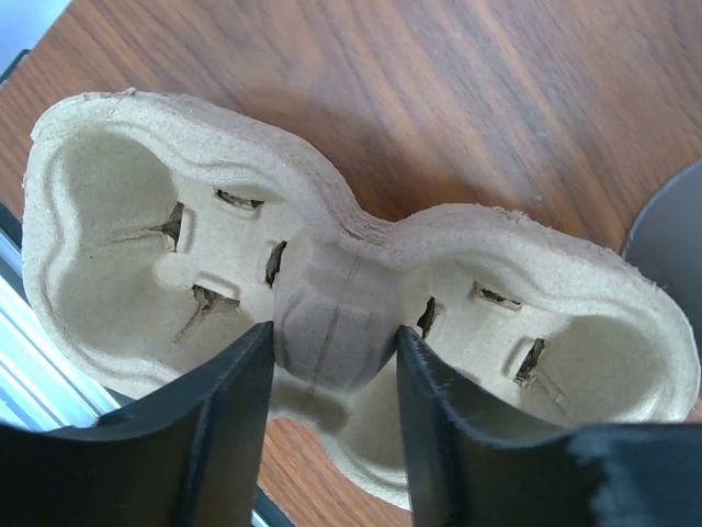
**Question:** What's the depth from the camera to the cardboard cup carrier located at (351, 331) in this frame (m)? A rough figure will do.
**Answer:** Estimated at 0.13 m.

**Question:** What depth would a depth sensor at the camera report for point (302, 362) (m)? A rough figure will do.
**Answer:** Roughly 0.13 m.

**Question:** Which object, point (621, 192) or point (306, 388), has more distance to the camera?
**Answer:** Point (621, 192) is farther.

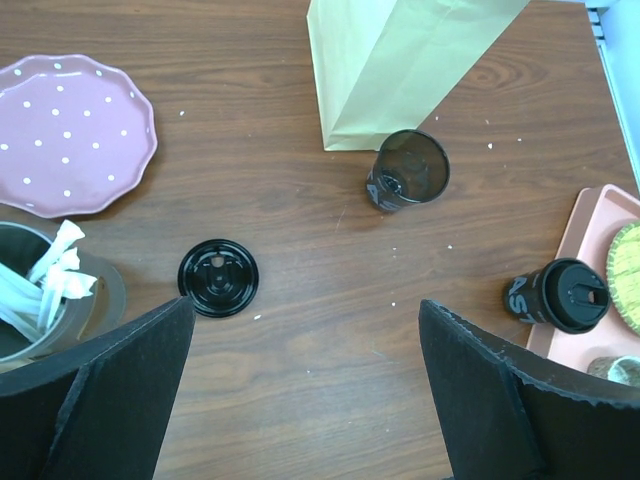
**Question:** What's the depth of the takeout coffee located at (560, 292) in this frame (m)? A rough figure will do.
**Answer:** Estimated at 0.44 m.

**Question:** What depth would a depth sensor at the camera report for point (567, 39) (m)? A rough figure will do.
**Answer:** Roughly 0.67 m.

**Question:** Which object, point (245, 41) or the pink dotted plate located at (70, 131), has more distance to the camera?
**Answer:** Point (245, 41) is farther.

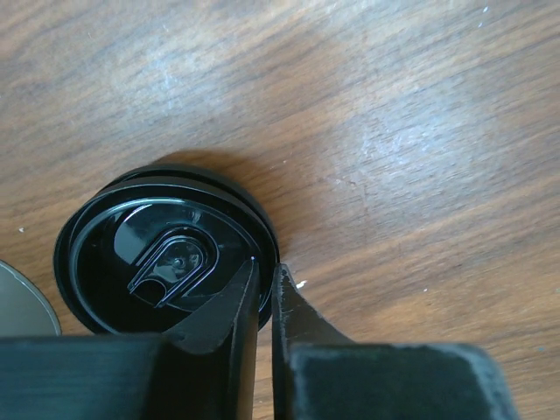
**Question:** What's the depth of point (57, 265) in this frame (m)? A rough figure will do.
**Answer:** Estimated at 0.14 m.

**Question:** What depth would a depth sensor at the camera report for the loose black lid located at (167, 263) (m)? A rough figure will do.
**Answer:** Roughly 0.16 m.

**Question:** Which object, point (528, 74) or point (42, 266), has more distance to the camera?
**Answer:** Point (42, 266) is farther.

